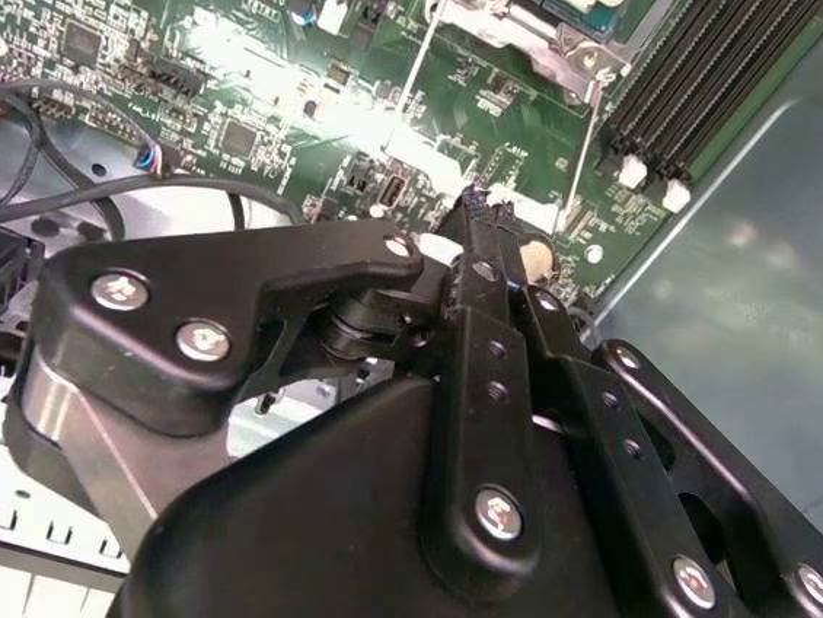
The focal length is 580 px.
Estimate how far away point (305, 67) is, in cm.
20.0
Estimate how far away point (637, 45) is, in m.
0.195
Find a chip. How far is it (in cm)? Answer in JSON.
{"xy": [80, 48], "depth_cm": 19.6}
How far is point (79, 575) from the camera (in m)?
0.224
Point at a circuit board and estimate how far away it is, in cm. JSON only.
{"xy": [197, 34], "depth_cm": 19.4}
